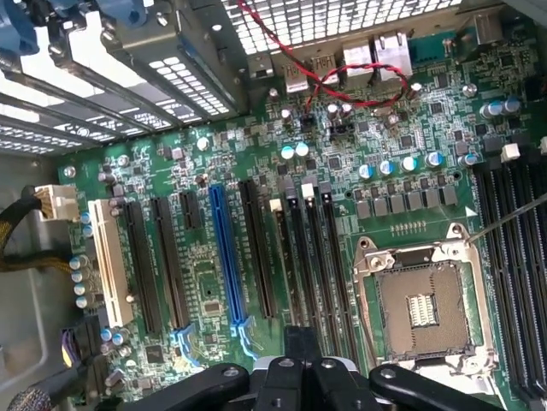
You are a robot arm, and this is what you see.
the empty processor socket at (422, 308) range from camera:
8.3 inches
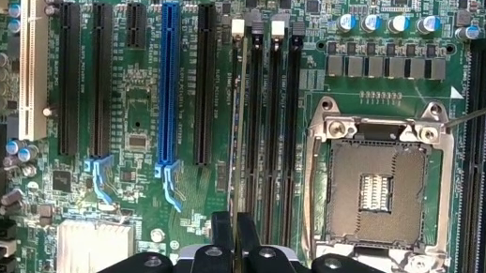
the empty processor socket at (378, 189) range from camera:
7.9 inches
